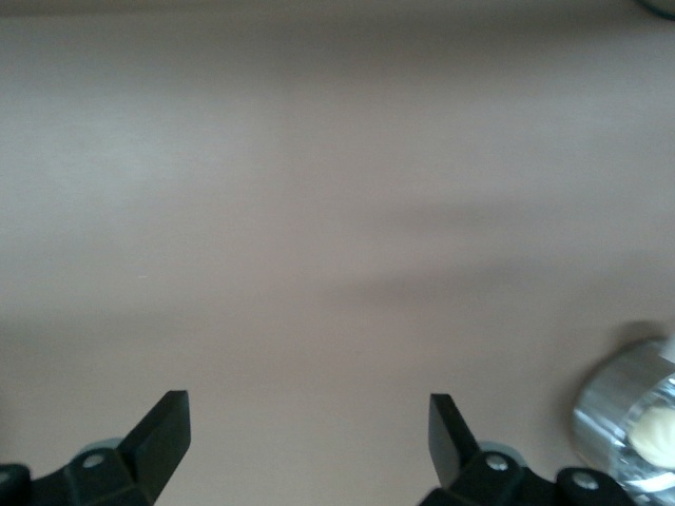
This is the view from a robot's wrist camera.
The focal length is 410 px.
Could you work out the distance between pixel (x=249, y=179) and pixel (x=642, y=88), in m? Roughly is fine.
0.48
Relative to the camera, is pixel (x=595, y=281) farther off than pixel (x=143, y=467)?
Yes.
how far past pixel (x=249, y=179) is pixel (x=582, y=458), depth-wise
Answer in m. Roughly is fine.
0.09
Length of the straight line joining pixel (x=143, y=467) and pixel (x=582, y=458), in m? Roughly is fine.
0.63
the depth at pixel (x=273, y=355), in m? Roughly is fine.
0.51
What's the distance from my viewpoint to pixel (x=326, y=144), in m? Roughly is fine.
0.47
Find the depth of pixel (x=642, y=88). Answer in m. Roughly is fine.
0.48
